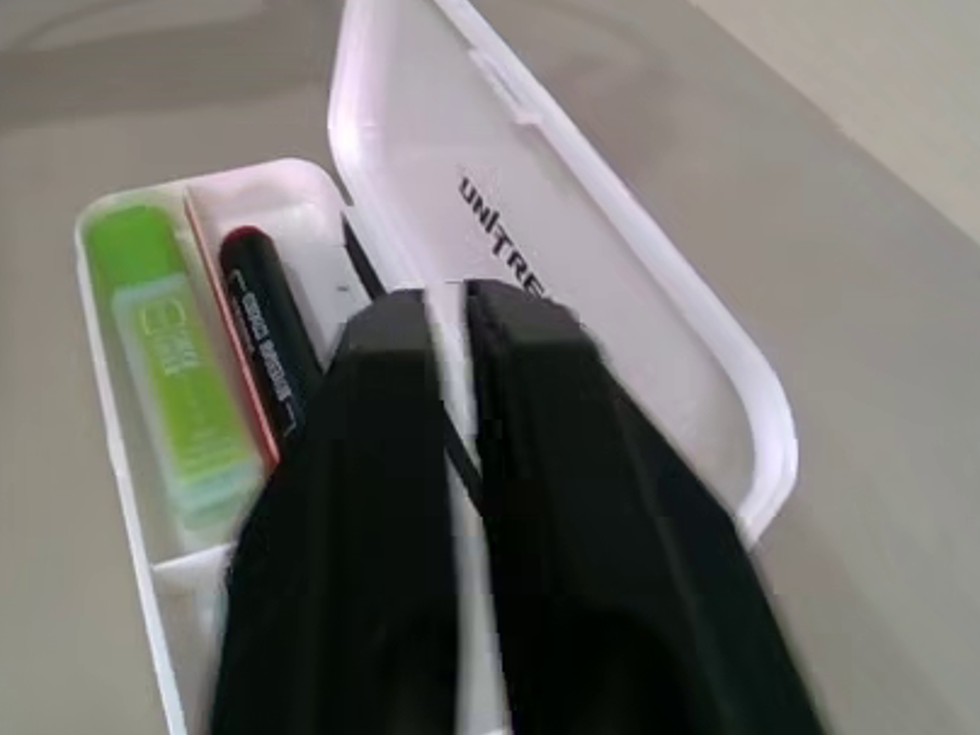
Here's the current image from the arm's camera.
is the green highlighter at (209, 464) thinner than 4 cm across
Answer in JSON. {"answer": true}
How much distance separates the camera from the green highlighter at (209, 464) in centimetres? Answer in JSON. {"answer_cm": 24.7}
